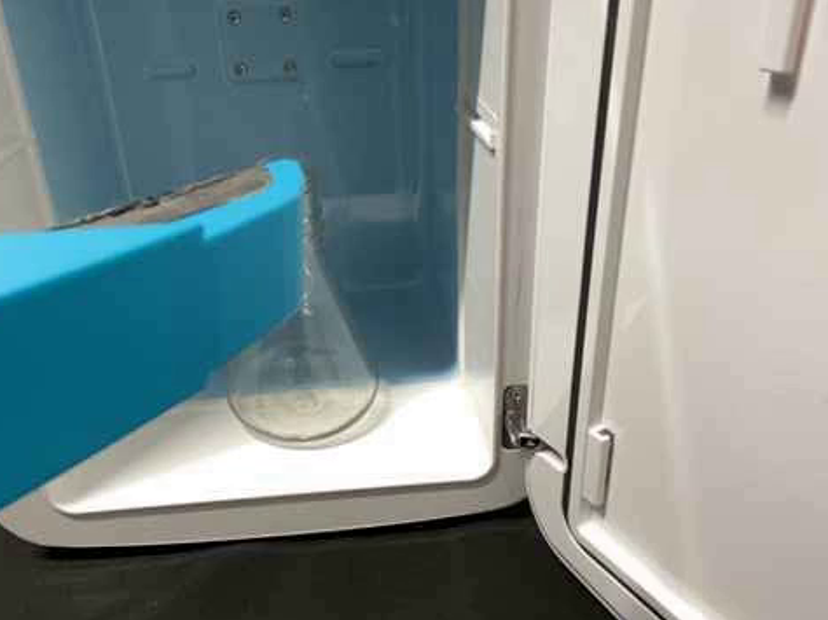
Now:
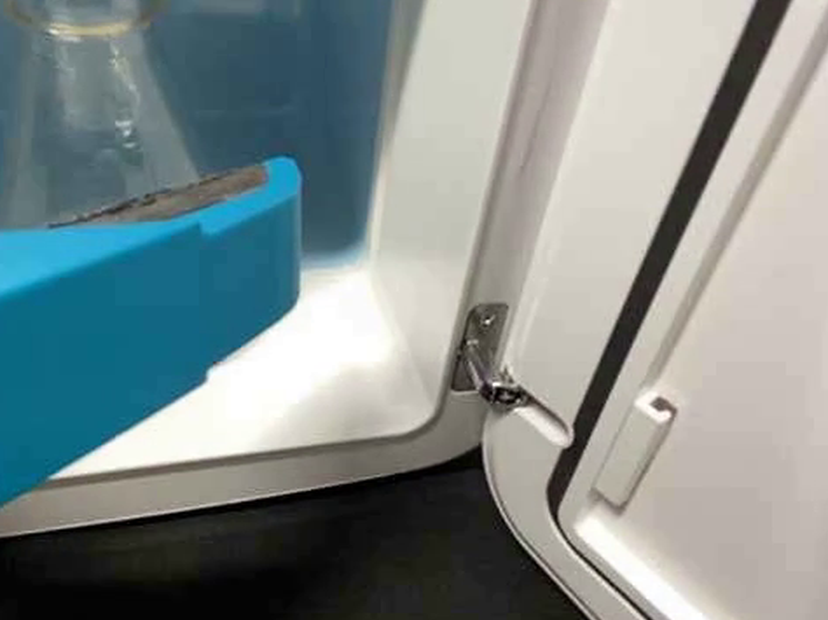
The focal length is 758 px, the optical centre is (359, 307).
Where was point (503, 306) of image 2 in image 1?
[525, 387]
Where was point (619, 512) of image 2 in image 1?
[602, 513]
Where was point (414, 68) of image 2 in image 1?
[468, 248]
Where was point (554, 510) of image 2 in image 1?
[567, 519]
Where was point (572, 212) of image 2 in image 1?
[542, 319]
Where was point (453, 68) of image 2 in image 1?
[481, 246]
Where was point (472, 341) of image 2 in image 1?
[509, 411]
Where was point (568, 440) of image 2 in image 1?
[565, 467]
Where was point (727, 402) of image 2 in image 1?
[633, 422]
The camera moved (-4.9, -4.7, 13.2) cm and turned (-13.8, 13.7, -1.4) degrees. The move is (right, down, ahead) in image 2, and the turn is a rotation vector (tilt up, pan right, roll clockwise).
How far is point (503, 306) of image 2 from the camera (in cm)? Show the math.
Same point in image 1: (525, 387)
Lens distortion: small
Corrected for the turn = (525, 387) rotated by (13.8, -13.7, 1.4) degrees = (341, 205)
Disparity in x = 341 - 503 = -162 px
Pixels from centre = 341 - 359 = -18 px
Depth = (focal length * move right - pixels from centre * move ahead) / disparity = (758 * (-4.9) - (-18) * 13.2) / (-162) = (-3714.2 - (-237.6)) / (-162) = -3476.6 / (-162) = 21.5 cm
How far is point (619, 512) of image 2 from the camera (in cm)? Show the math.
Same point in image 1: (602, 513)
Lens distortion: small
Corrected for the turn = (602, 513) rotated by (13.8, -13.7, 1.4) degrees = (405, 323)
Disparity in x = 405 - 619 = -214 px
Pixels from centre = 405 - 359 = 46 px
Depth = (focal length * move right - pixels from centre * move ahead) / disparity = (758 * (-4.9) - 46 * 13.2) / (-214) = (-3714.2 - 607.2) / (-214) = -4321.4 / (-214) = 20.2 cm
